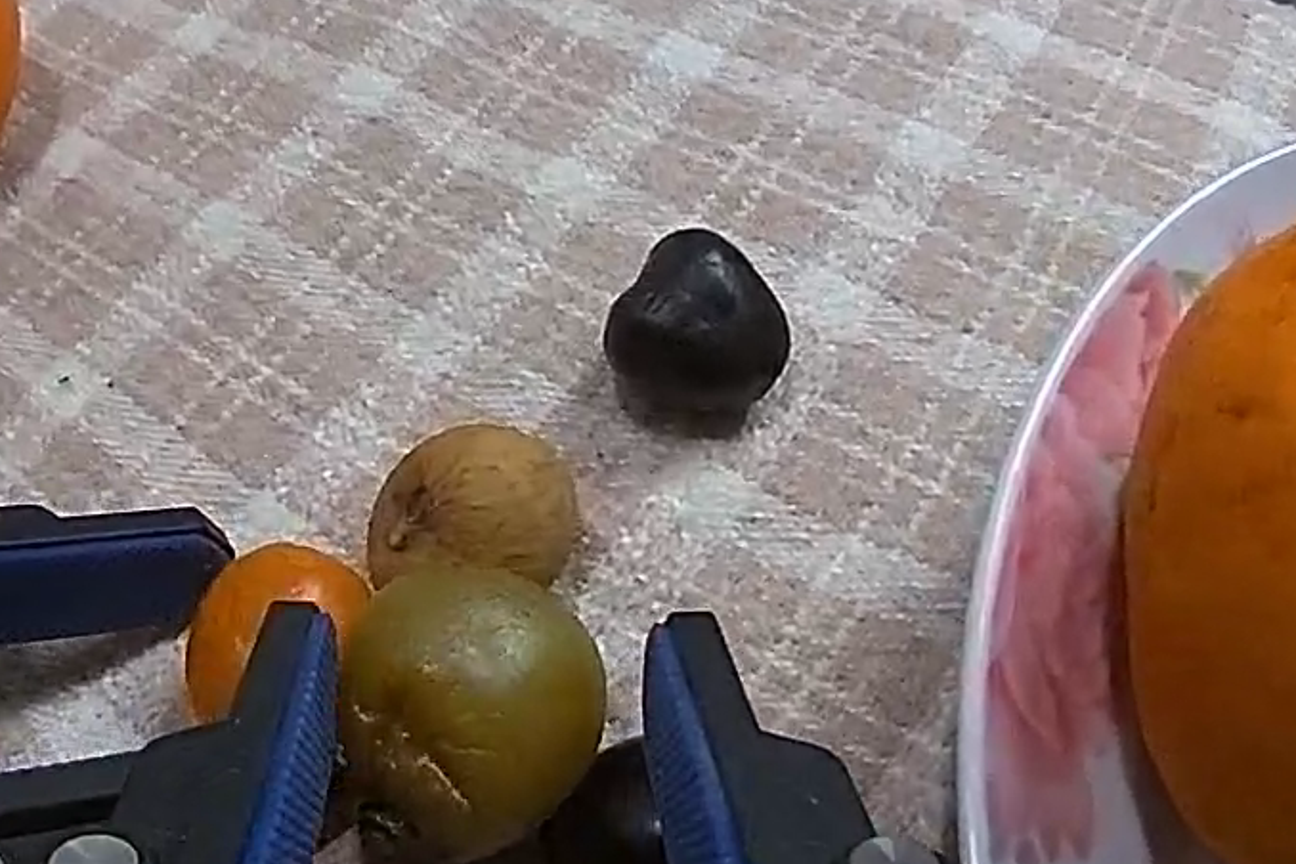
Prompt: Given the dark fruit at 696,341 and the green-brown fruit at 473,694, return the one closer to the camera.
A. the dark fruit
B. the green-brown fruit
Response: B.

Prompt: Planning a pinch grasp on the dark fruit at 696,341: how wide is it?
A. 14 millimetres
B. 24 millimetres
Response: B.

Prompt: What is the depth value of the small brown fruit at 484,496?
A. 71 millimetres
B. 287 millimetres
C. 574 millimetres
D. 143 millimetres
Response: D.

